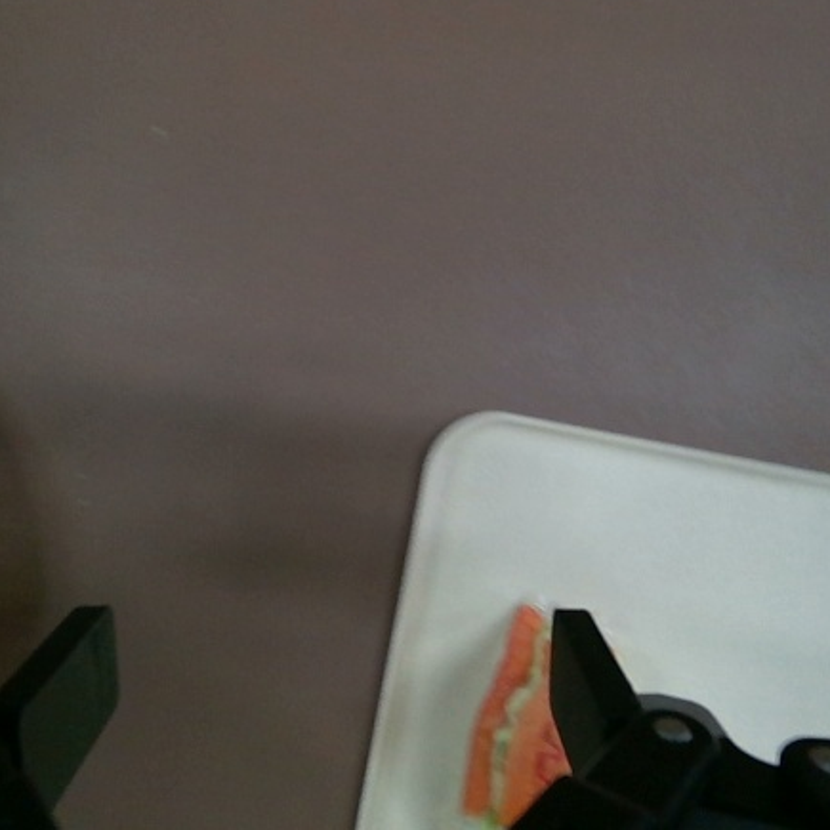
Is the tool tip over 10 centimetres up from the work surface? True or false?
True.
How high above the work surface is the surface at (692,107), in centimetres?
It's 0.0 centimetres up.
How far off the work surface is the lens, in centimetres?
The camera is at 36.4 centimetres.
